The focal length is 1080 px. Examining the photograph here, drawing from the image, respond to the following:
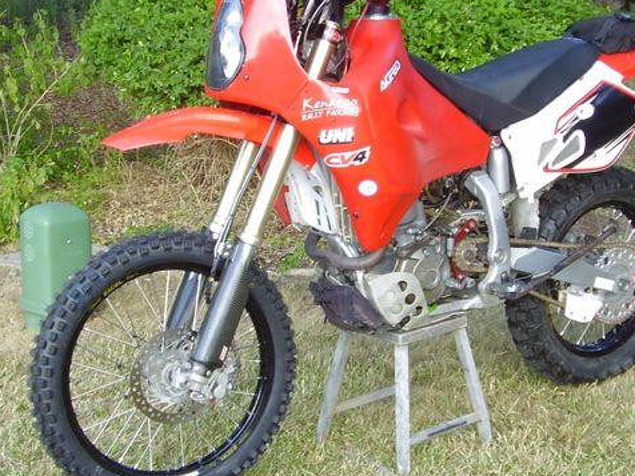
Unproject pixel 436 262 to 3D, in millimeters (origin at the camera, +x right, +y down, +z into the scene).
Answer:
(391, 79, 3510)

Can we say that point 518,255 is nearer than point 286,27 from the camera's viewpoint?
No

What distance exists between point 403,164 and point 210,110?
0.58 m

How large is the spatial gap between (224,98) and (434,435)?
1.34 metres

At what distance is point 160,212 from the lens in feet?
20.4

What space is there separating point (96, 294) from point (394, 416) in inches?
52.7

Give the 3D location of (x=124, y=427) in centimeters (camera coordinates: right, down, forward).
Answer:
(-62, 61, 353)

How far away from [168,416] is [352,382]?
1.15 metres

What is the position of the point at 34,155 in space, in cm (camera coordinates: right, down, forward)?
(-167, -49, 642)

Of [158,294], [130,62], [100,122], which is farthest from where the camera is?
[100,122]

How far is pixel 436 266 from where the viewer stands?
3.51 m

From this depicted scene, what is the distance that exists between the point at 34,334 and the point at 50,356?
1.75m

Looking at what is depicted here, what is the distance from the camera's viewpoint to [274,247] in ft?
19.0

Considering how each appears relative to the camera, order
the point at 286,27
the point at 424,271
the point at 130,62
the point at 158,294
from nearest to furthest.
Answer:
1. the point at 286,27
2. the point at 424,271
3. the point at 158,294
4. the point at 130,62

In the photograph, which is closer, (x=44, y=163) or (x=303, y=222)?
(x=303, y=222)

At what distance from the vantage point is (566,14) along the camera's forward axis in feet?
20.3

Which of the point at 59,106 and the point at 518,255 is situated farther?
the point at 59,106

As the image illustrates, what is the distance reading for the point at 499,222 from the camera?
3497 mm

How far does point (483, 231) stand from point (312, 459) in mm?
955

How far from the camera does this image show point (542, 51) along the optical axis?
3.69 metres

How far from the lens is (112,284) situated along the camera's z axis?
3049mm

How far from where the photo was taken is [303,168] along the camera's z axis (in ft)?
10.6

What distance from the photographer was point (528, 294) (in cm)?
377
